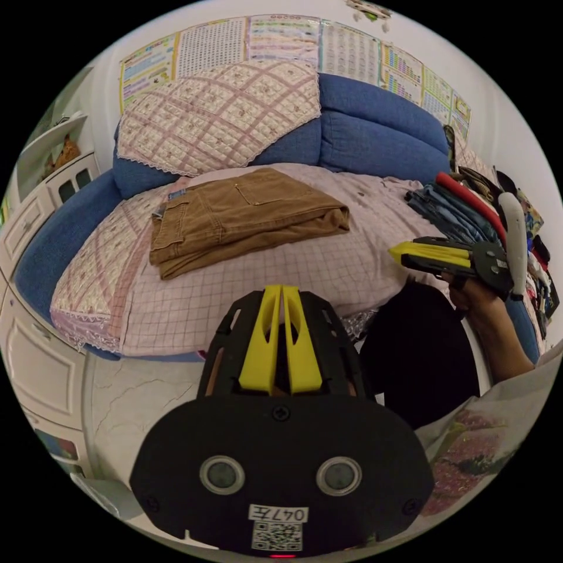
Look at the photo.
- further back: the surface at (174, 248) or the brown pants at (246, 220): brown pants at (246, 220)
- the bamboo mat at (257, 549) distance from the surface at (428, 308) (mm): No bamboo mat in view.
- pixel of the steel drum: No steel drum in view.
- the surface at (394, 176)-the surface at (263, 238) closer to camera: surface at (263, 238)
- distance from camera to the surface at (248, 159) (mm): 819
